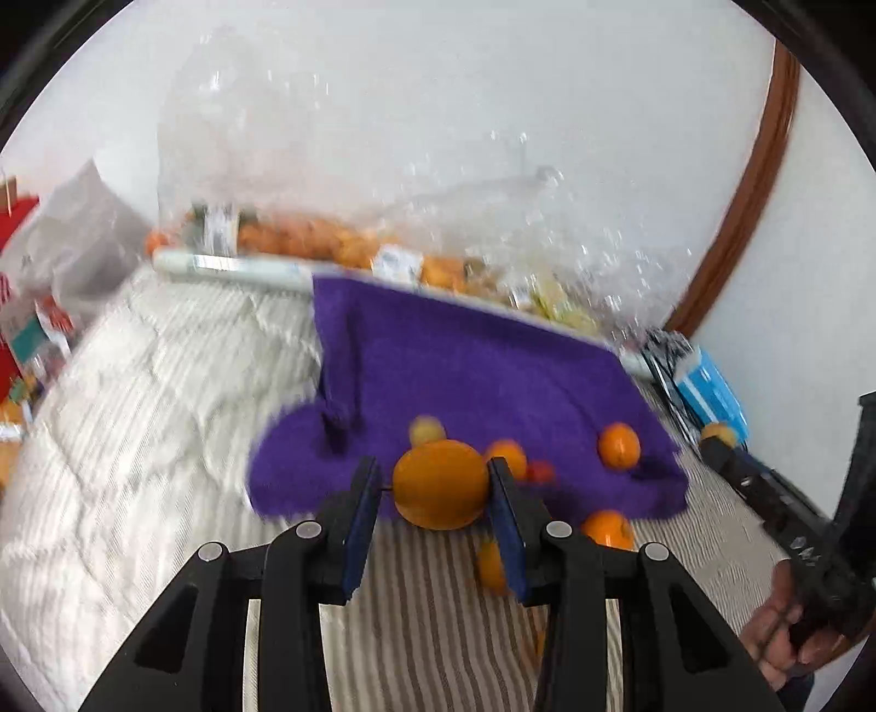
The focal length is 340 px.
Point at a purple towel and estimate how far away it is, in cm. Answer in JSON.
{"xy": [403, 357], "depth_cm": 29.3}
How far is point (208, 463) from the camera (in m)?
0.173
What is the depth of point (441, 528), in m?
0.110
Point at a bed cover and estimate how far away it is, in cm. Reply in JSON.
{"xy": [178, 362], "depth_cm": 21.3}
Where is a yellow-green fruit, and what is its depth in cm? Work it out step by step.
Location: (427, 429)
Opposite edges: (409, 434), (441, 425)
Size in pixels = √((441 − 409)² + (434 − 425)²) = 33 px
Real size ≈ 2.3 cm
Depth = focal length × real size ÷ size in pixels = 340 × 2.3 ÷ 33 = 23.7 cm
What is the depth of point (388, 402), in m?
0.253
